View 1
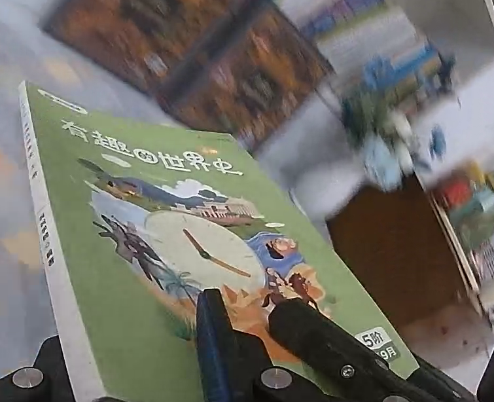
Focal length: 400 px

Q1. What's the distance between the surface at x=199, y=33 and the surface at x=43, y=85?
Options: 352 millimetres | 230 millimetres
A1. 230 millimetres

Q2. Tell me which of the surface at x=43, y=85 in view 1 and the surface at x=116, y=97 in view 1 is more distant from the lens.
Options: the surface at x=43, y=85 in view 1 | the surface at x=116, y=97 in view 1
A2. the surface at x=116, y=97 in view 1

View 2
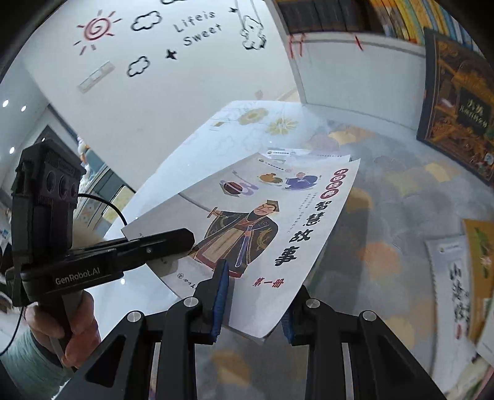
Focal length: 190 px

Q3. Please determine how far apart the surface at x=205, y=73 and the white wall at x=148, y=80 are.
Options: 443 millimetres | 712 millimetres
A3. 443 millimetres

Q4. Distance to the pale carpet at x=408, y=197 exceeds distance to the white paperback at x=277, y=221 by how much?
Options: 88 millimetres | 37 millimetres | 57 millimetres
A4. 37 millimetres

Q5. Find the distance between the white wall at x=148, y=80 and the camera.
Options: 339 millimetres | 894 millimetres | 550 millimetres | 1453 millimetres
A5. 894 millimetres

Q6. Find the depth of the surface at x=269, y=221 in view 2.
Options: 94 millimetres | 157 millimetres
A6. 157 millimetres

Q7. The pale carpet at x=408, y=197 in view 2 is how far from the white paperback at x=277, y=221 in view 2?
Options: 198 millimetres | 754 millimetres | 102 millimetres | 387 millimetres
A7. 198 millimetres

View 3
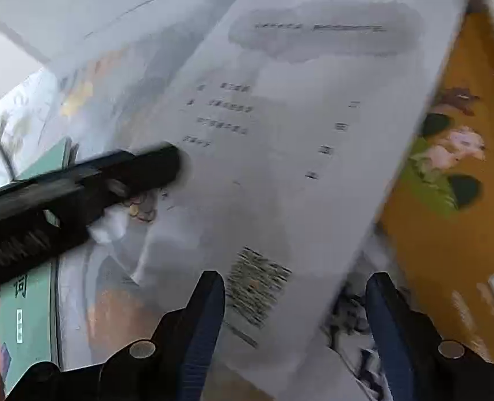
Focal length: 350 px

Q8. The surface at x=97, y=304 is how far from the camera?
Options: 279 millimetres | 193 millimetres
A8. 193 millimetres

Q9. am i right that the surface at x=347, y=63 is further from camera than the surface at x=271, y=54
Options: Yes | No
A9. No

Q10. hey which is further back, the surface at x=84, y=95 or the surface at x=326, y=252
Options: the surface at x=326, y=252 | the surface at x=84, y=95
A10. the surface at x=84, y=95

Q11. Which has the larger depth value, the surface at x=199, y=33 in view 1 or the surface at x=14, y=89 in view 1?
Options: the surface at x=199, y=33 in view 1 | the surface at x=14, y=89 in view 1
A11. the surface at x=199, y=33 in view 1

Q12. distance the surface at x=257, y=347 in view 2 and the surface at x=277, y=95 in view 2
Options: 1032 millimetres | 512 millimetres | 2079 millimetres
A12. 2079 millimetres

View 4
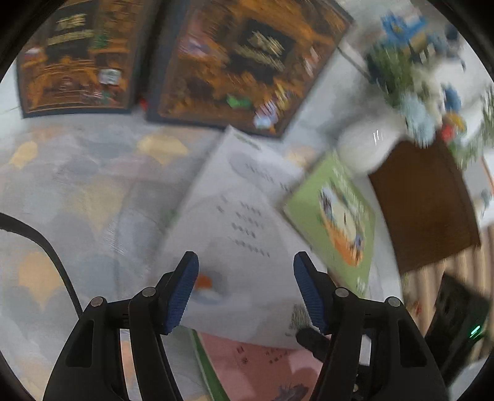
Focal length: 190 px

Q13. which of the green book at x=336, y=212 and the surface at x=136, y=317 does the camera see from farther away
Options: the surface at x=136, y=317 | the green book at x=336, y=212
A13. the green book at x=336, y=212

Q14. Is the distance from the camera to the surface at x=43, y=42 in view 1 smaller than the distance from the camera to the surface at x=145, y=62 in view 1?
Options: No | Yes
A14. Yes

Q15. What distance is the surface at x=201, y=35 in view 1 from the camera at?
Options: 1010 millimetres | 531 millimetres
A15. 531 millimetres

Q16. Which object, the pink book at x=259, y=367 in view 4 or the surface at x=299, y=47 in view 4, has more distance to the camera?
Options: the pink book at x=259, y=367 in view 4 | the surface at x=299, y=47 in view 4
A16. the surface at x=299, y=47 in view 4

